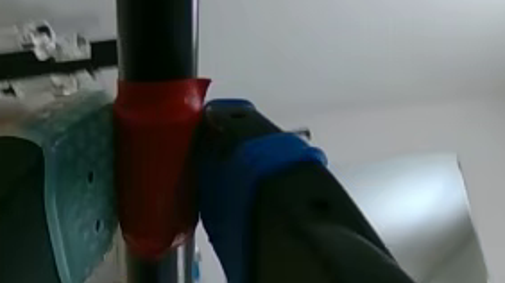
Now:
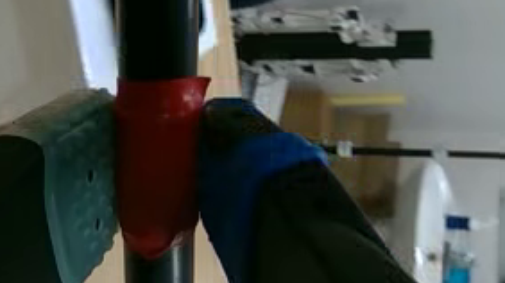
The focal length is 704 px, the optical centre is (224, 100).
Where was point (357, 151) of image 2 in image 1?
hidden
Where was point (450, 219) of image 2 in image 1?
hidden
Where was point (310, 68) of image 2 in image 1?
[10, 90]
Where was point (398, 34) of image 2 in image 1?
[92, 46]
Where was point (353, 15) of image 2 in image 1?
[44, 30]
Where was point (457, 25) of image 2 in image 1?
hidden
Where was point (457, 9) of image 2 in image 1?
hidden
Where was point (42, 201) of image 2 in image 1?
on the gripper
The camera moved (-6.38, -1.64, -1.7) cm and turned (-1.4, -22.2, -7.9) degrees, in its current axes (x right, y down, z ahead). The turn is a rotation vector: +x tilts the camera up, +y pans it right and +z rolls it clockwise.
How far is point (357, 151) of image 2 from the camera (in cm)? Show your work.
Match in image 1: hidden, so can't triangulate
Estimated depth ≈ 197.1 cm
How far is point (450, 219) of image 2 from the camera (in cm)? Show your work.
Match in image 1: hidden, so can't triangulate
Estimated depth ≈ 261.0 cm
